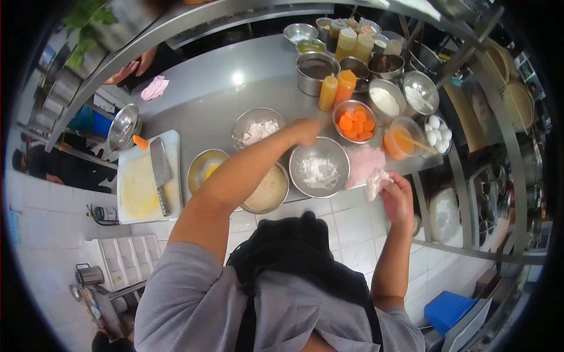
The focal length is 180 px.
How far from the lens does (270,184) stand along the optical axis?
0.507 metres

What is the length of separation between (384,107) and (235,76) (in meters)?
0.632

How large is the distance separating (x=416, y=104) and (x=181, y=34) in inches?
72.99

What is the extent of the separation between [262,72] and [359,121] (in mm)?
457

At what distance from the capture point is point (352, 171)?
1.770 feet

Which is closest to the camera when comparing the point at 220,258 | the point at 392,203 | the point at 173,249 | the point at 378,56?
the point at 173,249

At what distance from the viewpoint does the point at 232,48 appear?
70.7 centimetres

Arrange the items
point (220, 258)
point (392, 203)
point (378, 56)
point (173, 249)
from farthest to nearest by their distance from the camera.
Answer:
point (378, 56), point (392, 203), point (220, 258), point (173, 249)

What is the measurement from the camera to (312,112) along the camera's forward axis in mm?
733

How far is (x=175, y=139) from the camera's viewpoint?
59.7 cm

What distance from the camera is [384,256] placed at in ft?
1.182

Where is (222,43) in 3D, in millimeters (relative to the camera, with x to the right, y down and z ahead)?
(-697, -1516, 1609)

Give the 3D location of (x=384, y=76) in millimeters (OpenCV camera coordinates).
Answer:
(377, -356, 515)

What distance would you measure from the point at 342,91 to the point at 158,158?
702 mm

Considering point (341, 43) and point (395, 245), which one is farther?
point (341, 43)

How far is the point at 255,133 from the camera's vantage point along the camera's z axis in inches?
22.65

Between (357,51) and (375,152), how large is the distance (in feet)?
1.394

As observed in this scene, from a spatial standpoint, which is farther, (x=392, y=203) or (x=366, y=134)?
(x=366, y=134)

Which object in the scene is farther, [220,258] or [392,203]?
[392,203]

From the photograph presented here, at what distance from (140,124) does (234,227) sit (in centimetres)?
101.5

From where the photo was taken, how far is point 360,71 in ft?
1.962

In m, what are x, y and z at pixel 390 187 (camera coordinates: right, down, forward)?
(0.221, 0.029, 0.323)

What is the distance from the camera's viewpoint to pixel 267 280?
256mm
